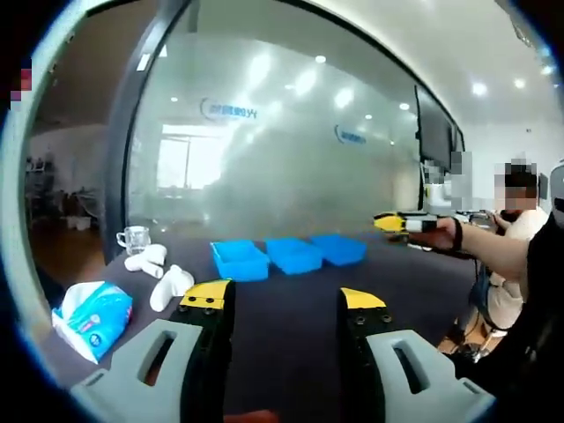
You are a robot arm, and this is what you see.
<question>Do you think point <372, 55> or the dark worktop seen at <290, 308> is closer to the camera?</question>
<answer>That would be the dark worktop seen at <290, 308>.</answer>
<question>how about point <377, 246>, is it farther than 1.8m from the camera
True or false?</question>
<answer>False</answer>
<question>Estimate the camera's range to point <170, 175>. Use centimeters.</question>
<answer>Estimated at 60cm.</answer>
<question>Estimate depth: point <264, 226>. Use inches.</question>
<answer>Roughly 31in.</answer>
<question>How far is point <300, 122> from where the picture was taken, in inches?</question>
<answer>About 32in from the camera.</answer>
